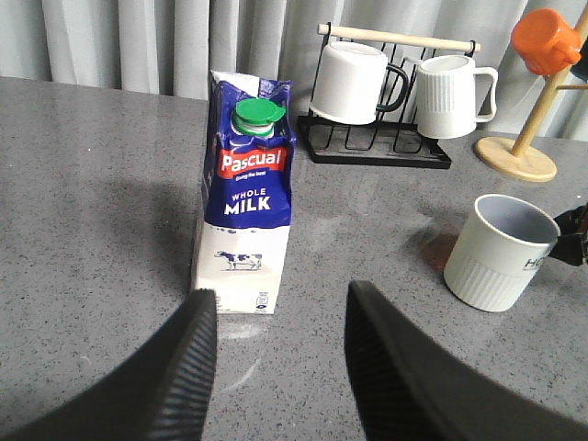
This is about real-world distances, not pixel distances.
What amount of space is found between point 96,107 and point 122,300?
38.9 cm

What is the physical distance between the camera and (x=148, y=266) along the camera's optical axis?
0.436 m

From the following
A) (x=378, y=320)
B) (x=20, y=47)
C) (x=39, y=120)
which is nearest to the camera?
(x=378, y=320)

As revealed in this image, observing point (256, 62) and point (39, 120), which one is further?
point (256, 62)

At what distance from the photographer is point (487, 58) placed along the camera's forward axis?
0.781m

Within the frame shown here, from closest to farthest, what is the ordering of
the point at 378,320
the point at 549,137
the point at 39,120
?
the point at 378,320
the point at 39,120
the point at 549,137

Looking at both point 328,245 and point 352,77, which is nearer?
point 328,245

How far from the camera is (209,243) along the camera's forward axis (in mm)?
347

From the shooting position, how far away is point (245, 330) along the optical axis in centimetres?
39.6

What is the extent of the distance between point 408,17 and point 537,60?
0.206 meters

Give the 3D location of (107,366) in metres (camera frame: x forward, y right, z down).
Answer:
(0.346, -0.142, 0.127)

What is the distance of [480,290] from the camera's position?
0.445 meters

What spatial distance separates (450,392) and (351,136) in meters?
0.698

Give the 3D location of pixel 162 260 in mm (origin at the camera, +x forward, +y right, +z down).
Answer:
(445, -130, 60)

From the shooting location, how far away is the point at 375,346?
8.8 centimetres

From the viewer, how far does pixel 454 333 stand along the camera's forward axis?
43.5 cm

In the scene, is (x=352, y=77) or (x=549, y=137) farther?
(x=549, y=137)

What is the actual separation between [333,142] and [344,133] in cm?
4.6

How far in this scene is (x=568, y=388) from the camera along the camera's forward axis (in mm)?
401

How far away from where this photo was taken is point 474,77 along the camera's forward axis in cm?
62.9

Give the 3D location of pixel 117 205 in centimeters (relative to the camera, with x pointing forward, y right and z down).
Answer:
(50.3, -19.7, 0.6)

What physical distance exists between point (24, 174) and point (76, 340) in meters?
0.254

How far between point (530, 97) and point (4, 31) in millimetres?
894
